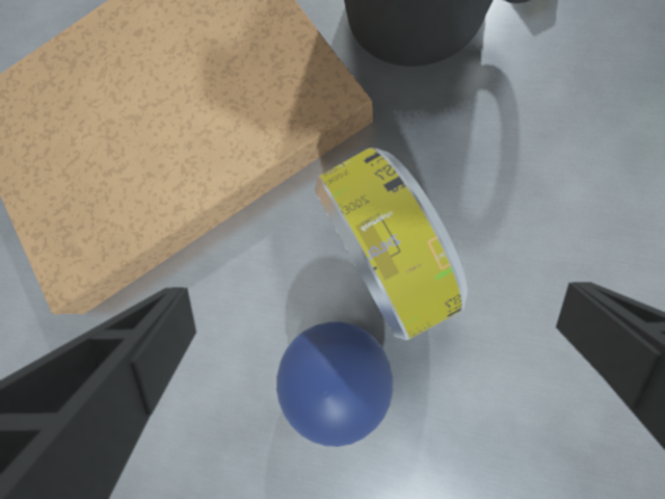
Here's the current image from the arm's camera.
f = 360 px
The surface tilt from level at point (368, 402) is 38°.
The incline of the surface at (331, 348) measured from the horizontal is 38°.
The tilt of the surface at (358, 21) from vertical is 4°.
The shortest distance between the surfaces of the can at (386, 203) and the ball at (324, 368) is 0.9 cm.
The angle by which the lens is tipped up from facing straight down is 12°.
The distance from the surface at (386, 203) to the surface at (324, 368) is 7.4 cm.
